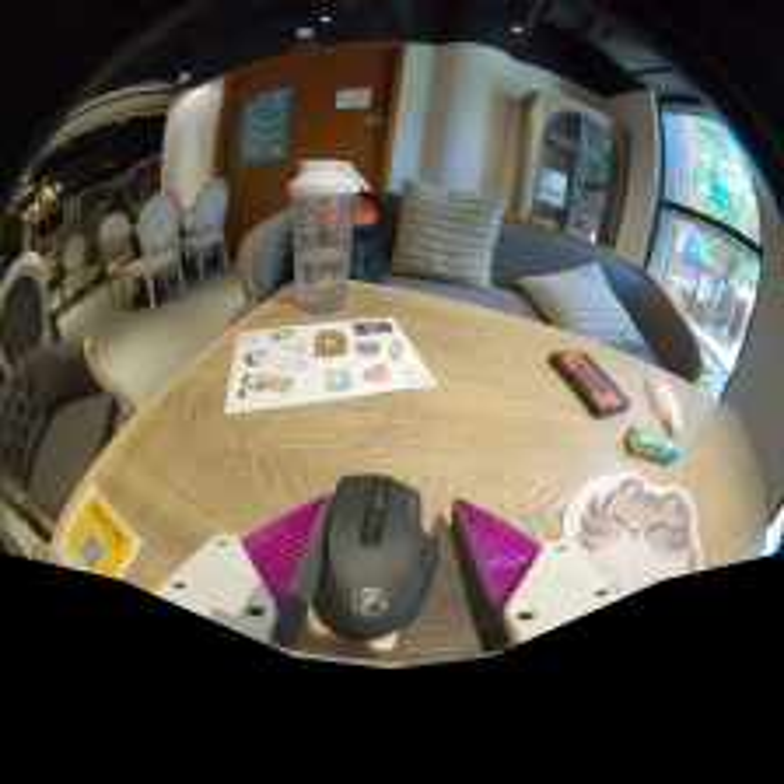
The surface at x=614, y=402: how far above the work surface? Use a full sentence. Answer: Relative to the work surface, the height of the surface at x=614, y=402 is 16 mm.
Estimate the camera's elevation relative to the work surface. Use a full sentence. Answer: The lens's height over the work surface is 206 mm.
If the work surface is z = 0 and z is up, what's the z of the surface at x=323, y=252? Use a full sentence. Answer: Measured up from the work surface, the surface at x=323, y=252 is at 95 mm.
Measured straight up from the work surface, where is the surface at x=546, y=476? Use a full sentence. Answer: The surface at x=546, y=476 is 0 mm above the work surface.
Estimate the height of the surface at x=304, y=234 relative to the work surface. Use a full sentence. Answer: Measured up from the work surface, the surface at x=304, y=234 is at 122 mm.
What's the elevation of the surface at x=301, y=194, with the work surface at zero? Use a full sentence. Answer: Measured up from the work surface, the surface at x=301, y=194 is at 179 mm.
